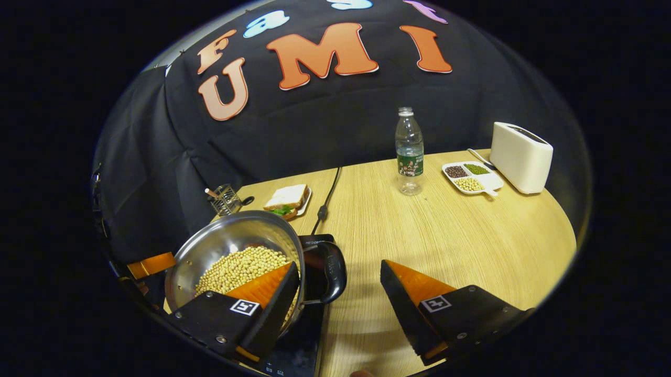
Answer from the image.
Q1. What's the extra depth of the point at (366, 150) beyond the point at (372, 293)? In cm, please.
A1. Something like 39.0 cm.

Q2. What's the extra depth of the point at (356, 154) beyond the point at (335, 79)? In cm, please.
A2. Something like 17.3 cm.

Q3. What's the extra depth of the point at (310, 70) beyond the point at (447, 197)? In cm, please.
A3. Something like 8.9 cm.

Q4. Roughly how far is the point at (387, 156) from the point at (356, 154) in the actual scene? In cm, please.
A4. Around 11.5 cm, point to point.

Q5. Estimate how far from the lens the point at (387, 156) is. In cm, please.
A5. 59.7 cm.

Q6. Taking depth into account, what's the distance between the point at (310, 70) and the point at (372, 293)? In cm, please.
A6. Looks like 67.7 cm.

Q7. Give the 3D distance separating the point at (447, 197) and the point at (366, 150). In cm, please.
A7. That's roughly 35.8 cm.

